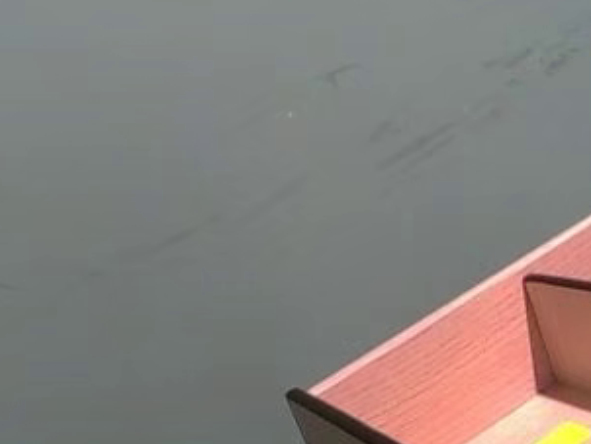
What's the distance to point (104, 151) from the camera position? Seen from the camera, point (104, 151) lies at a depth of 0.364 m.
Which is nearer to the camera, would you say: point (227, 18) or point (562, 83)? In the depth comparison of point (227, 18) and point (562, 83), the closer one is point (227, 18).
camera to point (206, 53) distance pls Point (206, 53) has a depth from the camera of 0.378 m.
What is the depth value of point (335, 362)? From where the picture was taken, point (335, 362) is about 0.427 m away.
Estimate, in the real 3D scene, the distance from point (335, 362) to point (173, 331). The straight-line distance between point (335, 362) and point (173, 331) is 0.095 m.
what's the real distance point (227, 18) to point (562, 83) The real-world distance between point (227, 18) and point (562, 83) is approximately 0.206 m.
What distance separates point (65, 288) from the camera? The depth of point (65, 288) is 0.364 m.
